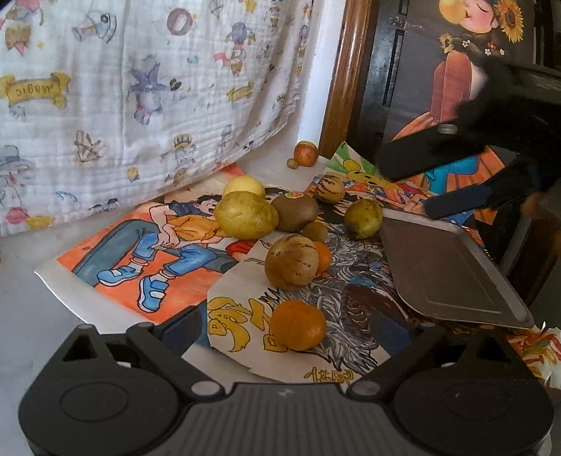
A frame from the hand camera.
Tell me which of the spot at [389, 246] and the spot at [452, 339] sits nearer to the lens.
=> The spot at [452, 339].
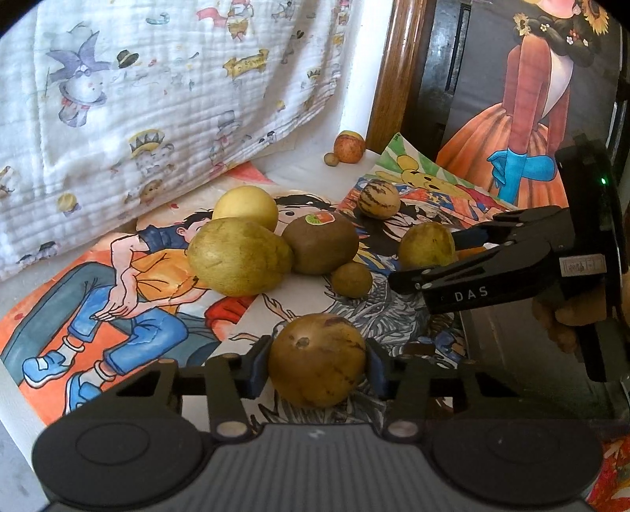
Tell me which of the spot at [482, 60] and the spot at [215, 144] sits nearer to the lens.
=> The spot at [215, 144].
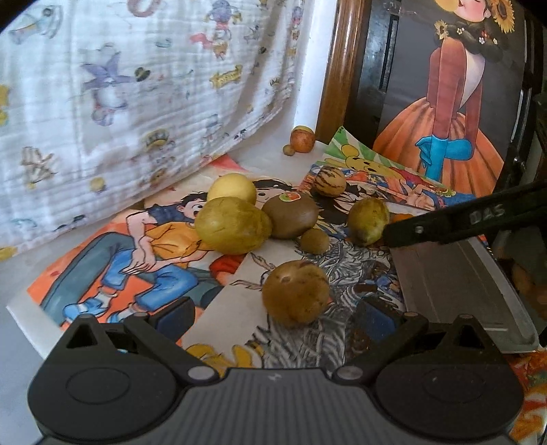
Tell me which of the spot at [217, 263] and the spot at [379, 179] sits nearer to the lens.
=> The spot at [217, 263].
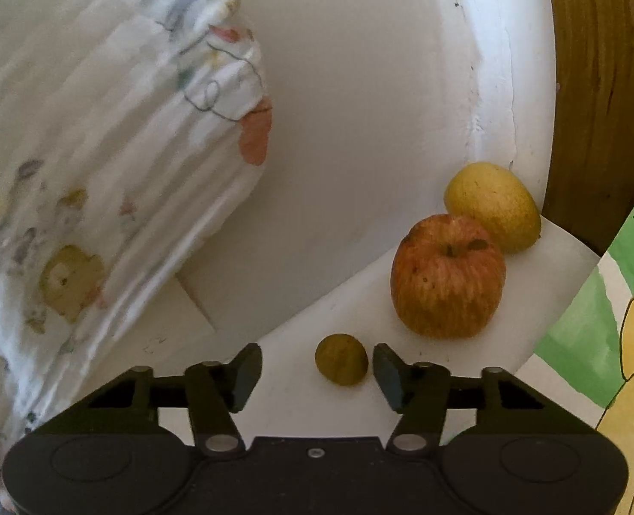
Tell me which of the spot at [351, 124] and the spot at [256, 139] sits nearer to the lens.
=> The spot at [256, 139].
